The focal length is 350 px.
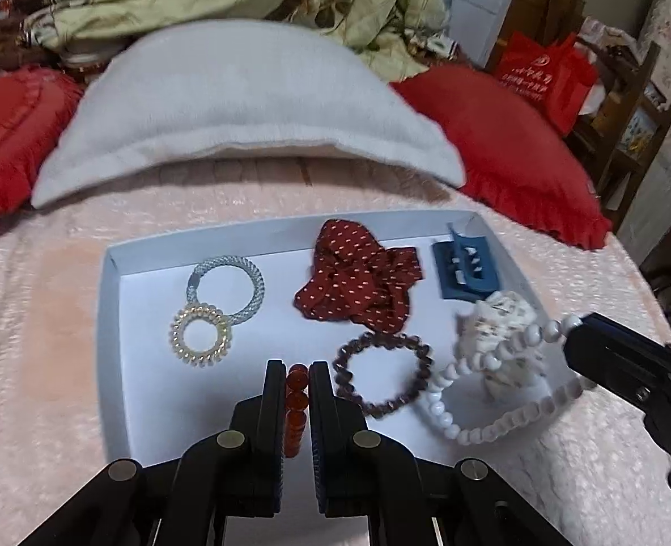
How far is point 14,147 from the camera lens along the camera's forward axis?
8.17 inches

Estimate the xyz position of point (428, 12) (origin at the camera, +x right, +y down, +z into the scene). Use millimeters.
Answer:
(265, -681, 708)

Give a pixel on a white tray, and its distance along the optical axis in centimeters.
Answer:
[109,351], 17.7 centimeters

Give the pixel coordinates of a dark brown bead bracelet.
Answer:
(382, 373)

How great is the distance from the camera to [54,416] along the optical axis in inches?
5.98

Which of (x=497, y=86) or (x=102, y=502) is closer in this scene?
(x=102, y=502)

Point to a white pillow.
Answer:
[242, 106]

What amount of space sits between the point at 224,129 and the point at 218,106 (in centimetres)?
2.2

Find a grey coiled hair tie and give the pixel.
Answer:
[226,289]

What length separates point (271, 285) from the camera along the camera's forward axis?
0.836 ft

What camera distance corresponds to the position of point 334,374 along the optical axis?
0.223 metres

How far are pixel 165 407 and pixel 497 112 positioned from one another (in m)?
0.528

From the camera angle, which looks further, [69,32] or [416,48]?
[416,48]

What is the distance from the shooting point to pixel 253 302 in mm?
240

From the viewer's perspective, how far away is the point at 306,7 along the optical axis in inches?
24.59

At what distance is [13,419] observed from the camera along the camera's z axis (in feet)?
0.453

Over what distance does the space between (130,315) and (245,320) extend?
83 mm

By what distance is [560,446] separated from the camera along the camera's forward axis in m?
0.229

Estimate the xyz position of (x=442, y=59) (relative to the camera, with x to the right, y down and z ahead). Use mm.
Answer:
(309, -582, 799)

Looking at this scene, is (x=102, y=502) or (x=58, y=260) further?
(x=58, y=260)

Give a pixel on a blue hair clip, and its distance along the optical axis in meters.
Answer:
[464, 269], 0.282 meters

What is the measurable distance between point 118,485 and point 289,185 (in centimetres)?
30.9

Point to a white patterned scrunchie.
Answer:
(497, 334)
